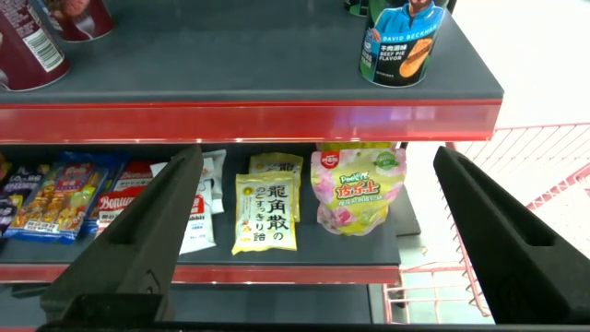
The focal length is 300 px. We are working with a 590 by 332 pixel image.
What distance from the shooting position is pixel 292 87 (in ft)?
0.978

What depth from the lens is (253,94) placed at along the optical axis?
0.961 feet

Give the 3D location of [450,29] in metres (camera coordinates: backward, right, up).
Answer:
(-0.365, 0.192, 0.167)

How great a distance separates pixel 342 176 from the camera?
58.3 cm

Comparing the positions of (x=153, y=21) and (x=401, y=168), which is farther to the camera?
(x=401, y=168)

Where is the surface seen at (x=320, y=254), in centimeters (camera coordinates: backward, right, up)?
(-69.5, 6.1, -20.7)

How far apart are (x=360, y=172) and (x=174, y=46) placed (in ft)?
1.275

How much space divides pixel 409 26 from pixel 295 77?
115mm

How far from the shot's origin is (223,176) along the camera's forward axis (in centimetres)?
79.6

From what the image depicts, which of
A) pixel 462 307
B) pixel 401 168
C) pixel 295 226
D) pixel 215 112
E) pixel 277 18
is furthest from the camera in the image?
pixel 462 307

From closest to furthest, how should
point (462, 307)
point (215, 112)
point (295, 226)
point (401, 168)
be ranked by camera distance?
point (215, 112), point (401, 168), point (295, 226), point (462, 307)

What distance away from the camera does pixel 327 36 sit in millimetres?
359

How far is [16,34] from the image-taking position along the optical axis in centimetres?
27.8

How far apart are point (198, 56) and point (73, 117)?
0.142 metres

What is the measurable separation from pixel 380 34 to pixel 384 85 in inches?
2.04

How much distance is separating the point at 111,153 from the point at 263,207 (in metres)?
0.458

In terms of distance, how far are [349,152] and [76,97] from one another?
445 mm

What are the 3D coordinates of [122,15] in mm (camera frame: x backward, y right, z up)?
(-413, -240, 209)

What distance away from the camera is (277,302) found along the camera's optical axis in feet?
2.893

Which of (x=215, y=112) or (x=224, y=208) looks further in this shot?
(x=224, y=208)

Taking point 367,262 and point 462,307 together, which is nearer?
point 367,262

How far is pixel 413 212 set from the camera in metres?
1.341

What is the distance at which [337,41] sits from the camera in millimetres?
351
